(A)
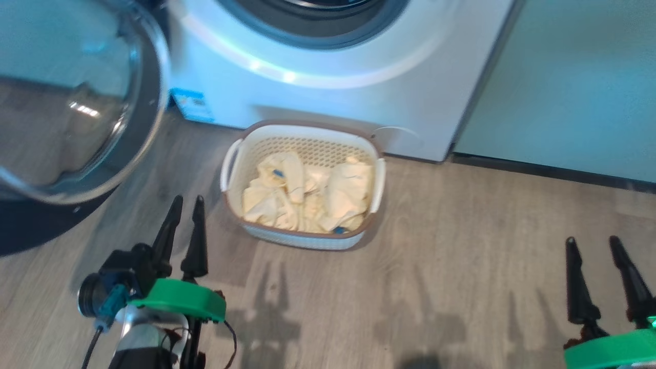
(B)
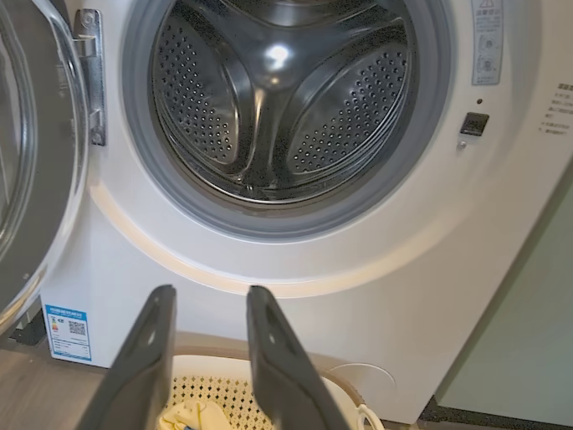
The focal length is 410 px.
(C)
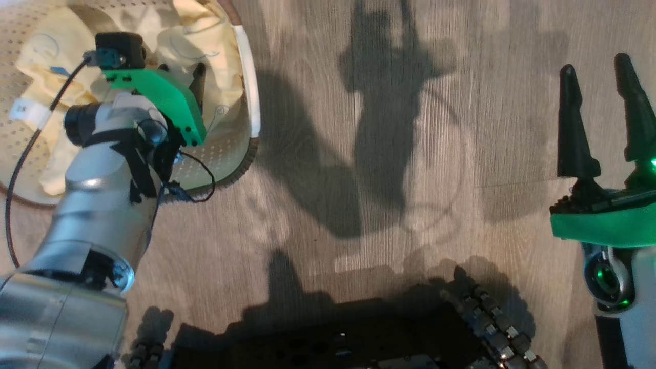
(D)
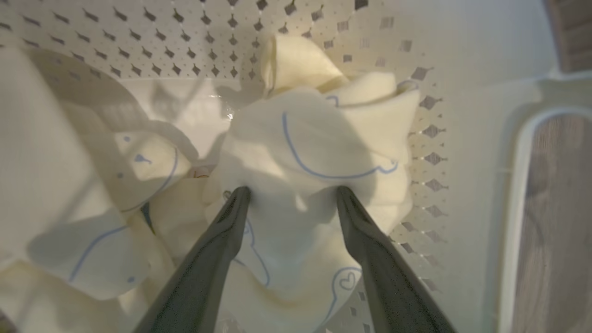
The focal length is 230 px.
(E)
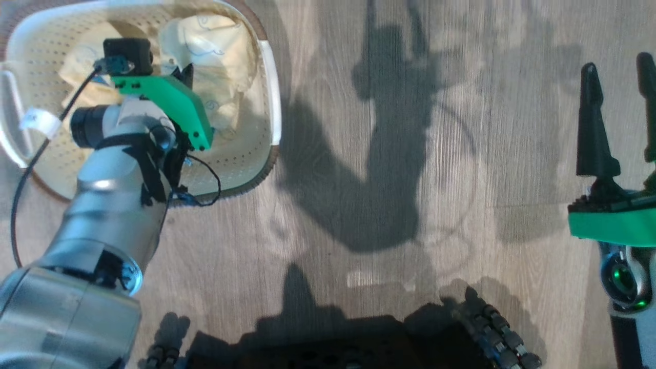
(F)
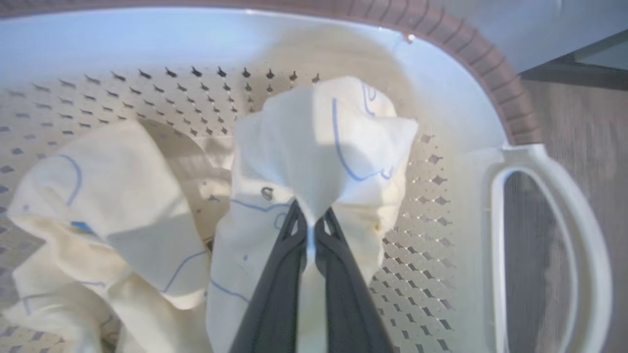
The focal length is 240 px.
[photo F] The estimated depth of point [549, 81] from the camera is 13 in.
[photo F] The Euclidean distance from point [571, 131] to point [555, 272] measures 8 in.
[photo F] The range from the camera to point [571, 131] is 13 in.
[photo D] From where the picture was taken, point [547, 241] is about 12 in away.
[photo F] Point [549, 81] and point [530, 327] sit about 14 in from each other.
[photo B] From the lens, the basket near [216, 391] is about 22 in away.
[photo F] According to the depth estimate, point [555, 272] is 13 in from the camera.
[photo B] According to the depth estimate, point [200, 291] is 21 in from the camera.
